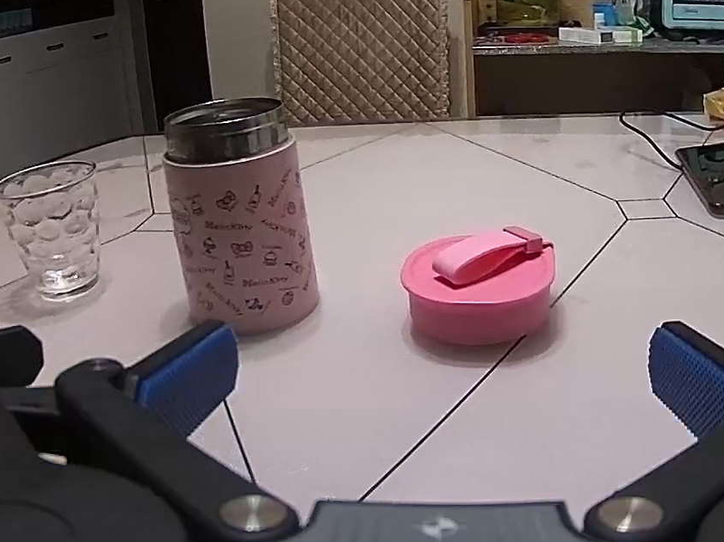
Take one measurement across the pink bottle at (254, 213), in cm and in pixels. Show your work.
Physical size ≈ 7.8 cm
Endpoints: (174, 226), (304, 206)
Apparent size = sqrt((304 - 174)^2 + (226 - 206)^2) = 132 px
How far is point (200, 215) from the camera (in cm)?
34.1
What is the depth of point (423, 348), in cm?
34.8
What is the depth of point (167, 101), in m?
3.271
